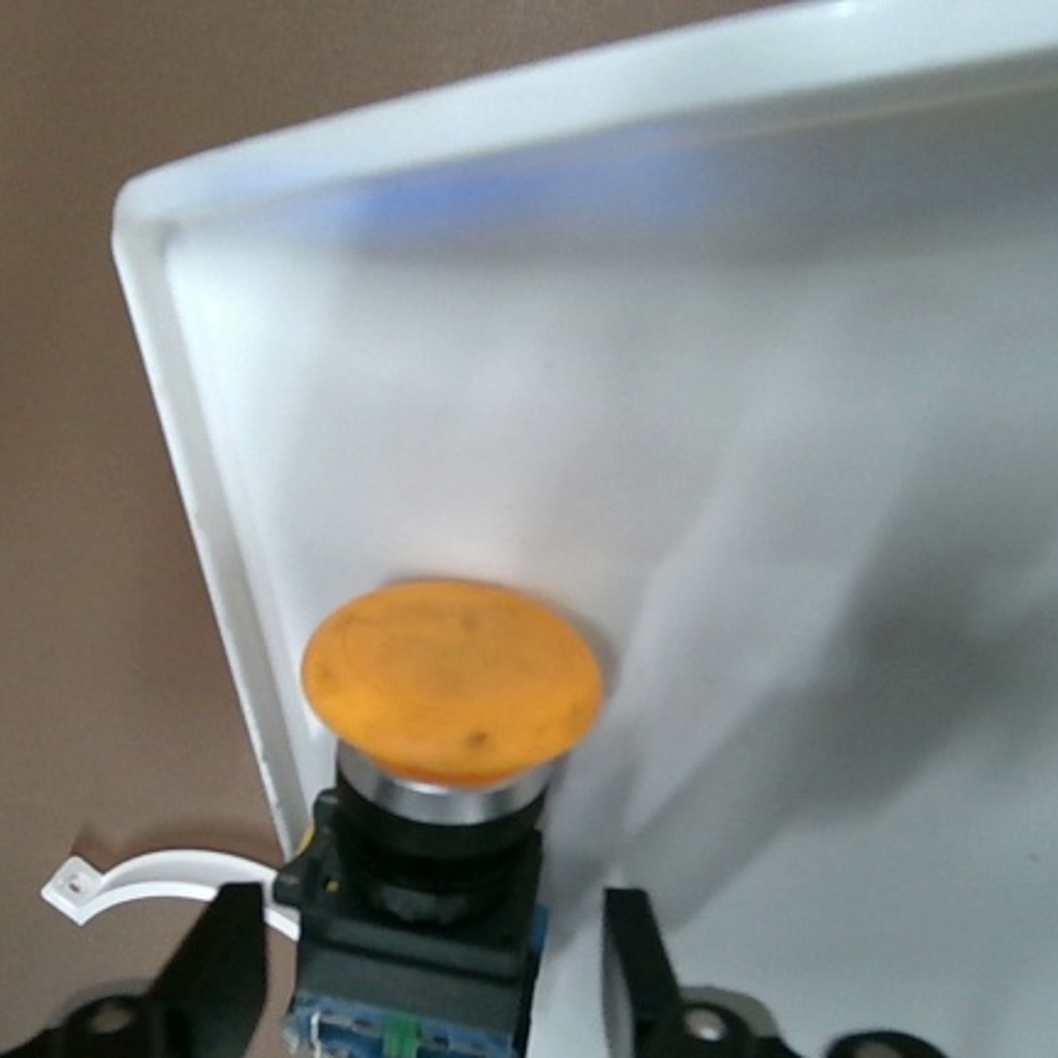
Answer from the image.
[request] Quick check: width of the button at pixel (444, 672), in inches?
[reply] About 1.2 inches, judging by the image.
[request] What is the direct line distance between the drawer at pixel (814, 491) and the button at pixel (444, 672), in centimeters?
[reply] Close to 5.5 centimeters.
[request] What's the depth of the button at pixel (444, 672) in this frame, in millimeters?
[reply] Roughly 129 millimeters from the viewpoint.
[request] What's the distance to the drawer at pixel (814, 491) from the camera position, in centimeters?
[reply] Estimated at 12.3 centimeters.
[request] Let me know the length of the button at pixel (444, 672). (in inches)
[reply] Around 1.7 inches, longest side.
